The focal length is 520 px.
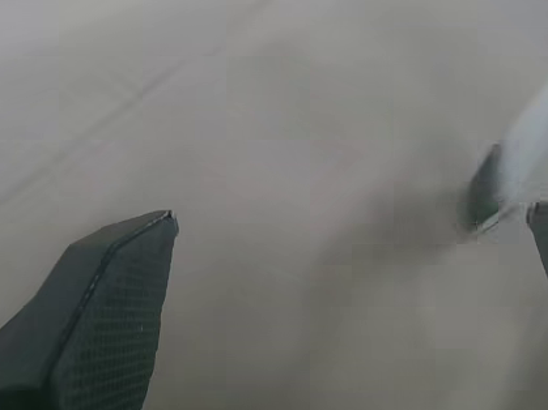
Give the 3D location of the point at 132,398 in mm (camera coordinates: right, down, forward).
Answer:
(-20, 28, 76)

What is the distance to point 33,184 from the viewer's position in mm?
126

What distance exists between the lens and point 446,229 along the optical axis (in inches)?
5.23

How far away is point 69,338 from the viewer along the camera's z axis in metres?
0.062

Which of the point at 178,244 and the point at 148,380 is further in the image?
the point at 178,244

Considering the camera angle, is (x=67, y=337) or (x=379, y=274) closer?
(x=67, y=337)

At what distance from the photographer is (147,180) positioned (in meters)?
0.131

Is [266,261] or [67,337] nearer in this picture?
[67,337]

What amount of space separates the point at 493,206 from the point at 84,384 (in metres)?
0.109

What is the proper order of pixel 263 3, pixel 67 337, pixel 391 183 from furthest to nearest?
1. pixel 263 3
2. pixel 391 183
3. pixel 67 337

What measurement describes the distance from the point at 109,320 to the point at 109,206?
58 mm

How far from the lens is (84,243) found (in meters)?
0.078

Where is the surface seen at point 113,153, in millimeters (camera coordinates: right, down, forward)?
(-41, -13, 136)

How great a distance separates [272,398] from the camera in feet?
0.305

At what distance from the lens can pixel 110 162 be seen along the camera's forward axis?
5.26 inches

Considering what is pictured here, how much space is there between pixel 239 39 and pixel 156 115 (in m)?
0.048

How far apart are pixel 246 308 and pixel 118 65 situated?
0.302 ft

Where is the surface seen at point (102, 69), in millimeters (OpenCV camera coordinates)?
(-51, -40, 156)

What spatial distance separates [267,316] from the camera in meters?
0.107

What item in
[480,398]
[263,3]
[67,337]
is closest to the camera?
[67,337]

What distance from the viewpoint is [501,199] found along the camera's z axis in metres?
0.134

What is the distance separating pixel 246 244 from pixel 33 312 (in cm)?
5.9
